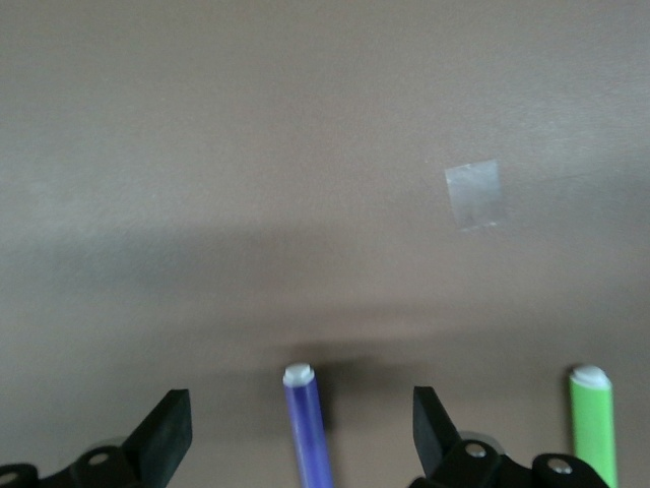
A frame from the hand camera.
If the green pen seen at (592, 404) is dragged toward the purple pen seen at (299, 380), which side of the green pen seen at (592, 404) trails, left or right?
right
A cursor meant for the green pen seen at (592, 404) was placed on the purple pen seen at (299, 380) by mistake. Which direction, as seen in this photo, corrects it: left or right?
right
